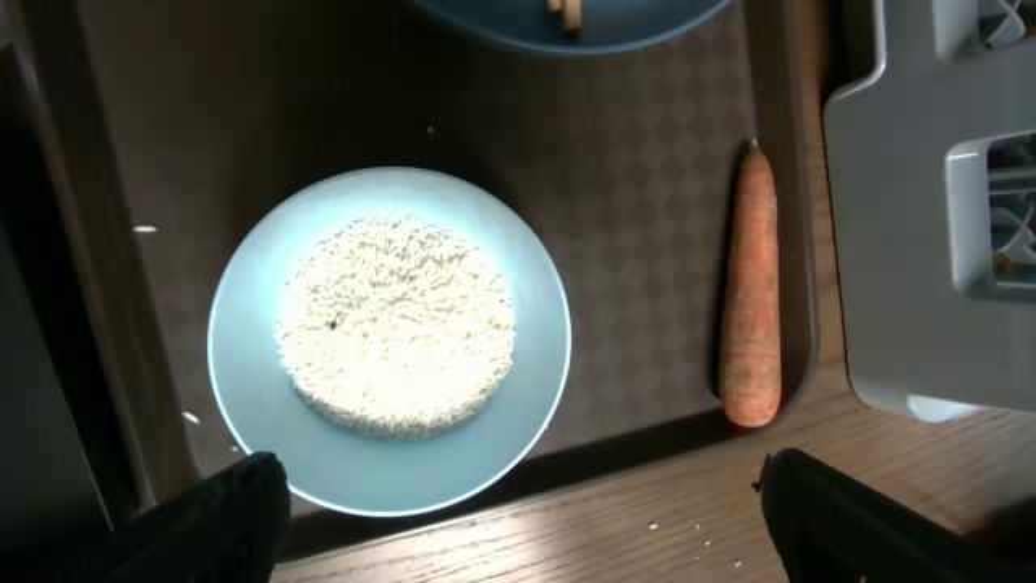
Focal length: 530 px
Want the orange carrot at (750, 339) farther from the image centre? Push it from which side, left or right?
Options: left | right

left

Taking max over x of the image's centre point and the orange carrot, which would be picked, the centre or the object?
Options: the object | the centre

the object

